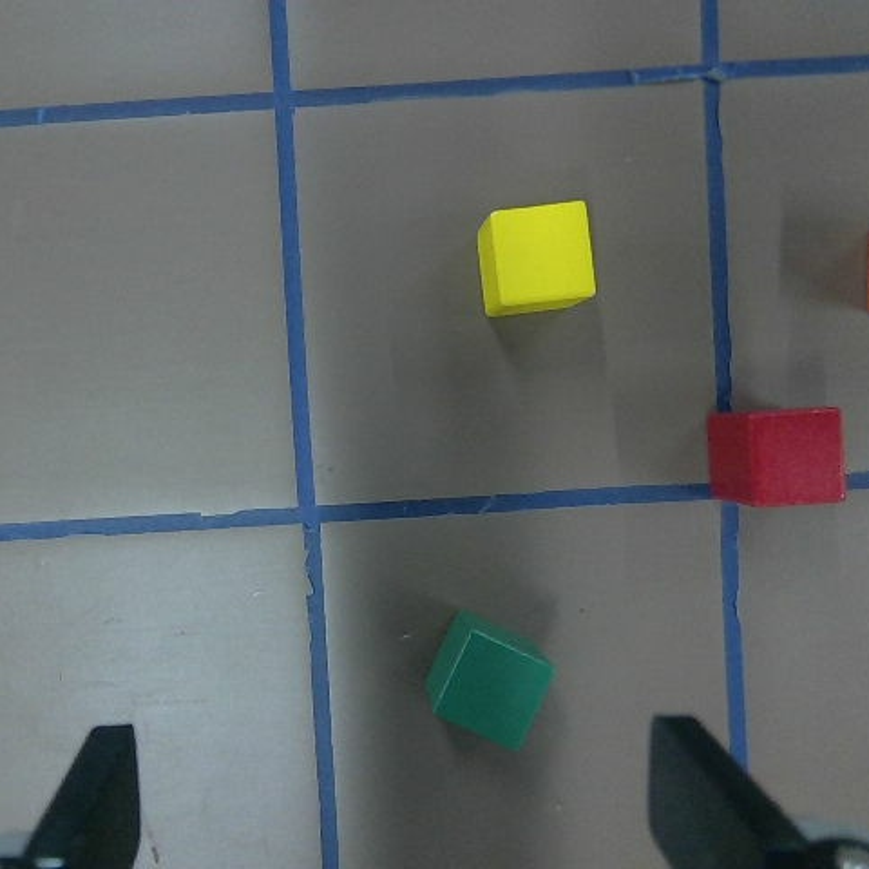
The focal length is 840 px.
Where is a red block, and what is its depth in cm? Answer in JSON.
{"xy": [773, 457], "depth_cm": 43.5}
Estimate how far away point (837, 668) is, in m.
0.486
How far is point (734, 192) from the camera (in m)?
0.481
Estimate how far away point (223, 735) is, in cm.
49.1
